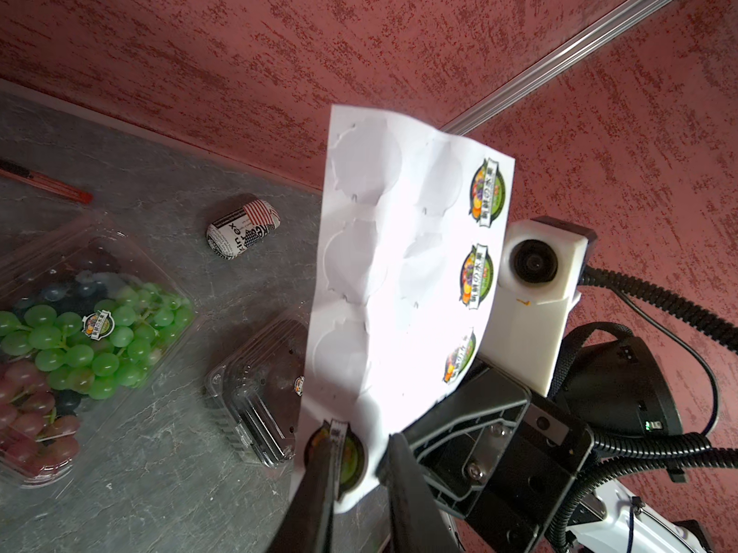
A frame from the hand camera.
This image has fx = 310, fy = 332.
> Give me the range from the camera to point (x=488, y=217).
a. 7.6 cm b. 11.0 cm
b.
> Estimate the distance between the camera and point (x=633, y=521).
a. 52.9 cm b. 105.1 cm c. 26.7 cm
c.
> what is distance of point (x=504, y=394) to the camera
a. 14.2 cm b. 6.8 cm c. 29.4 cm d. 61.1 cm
a.
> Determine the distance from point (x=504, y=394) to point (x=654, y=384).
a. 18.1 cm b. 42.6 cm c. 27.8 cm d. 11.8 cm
d.
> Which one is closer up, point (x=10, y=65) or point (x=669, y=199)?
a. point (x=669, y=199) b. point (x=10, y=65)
b.
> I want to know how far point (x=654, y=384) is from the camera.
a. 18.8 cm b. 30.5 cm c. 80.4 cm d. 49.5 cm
a.
